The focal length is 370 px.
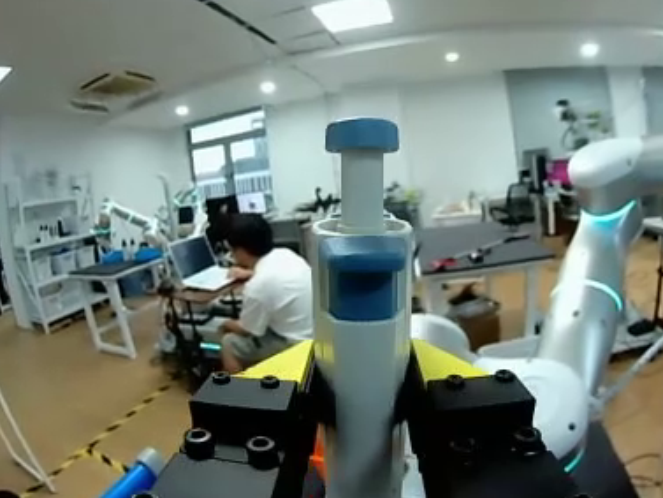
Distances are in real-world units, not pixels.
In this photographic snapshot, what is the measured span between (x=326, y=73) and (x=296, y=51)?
0.693 m

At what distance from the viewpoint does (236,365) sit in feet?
6.092

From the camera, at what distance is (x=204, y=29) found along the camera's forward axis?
8.451ft

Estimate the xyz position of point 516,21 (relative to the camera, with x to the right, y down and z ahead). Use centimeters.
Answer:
(186.0, -226.4, 292.8)

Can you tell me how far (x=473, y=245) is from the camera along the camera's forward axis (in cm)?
204.6

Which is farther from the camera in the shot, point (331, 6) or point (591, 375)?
point (331, 6)

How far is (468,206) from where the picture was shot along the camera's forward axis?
3.555m

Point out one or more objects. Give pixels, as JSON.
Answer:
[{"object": "white-and-blue pipette", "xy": [359, 345]}]

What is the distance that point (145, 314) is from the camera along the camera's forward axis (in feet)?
12.634

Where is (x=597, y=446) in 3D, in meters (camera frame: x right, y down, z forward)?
(0.445, 0.366, 0.462)

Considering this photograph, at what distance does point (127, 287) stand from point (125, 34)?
335.5 centimetres

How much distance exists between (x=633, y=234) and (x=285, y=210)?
5455mm

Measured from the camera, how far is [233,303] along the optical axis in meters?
2.827

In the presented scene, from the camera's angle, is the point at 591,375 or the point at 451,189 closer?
the point at 591,375

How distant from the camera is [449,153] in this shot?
4921 mm

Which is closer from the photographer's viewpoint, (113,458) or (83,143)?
(113,458)

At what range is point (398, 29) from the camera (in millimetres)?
3151

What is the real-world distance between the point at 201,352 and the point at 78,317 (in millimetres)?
2809
